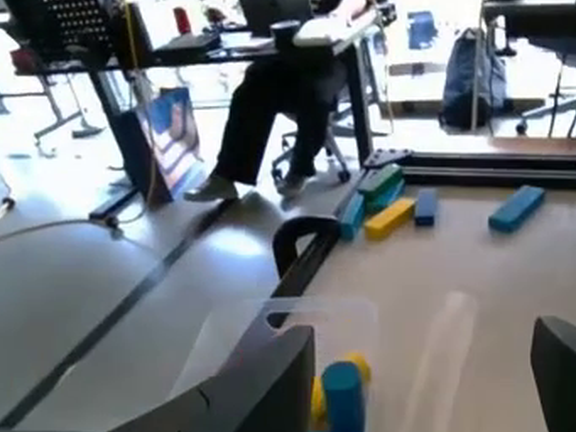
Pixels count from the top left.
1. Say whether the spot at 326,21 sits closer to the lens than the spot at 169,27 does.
Yes.
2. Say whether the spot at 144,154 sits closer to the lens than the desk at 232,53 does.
No.
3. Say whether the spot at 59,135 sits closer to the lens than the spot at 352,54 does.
No.
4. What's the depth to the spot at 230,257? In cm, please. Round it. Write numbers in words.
Two hundred forty centimetres.
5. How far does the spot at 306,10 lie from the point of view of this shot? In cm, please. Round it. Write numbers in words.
Two hundred twenty centimetres.
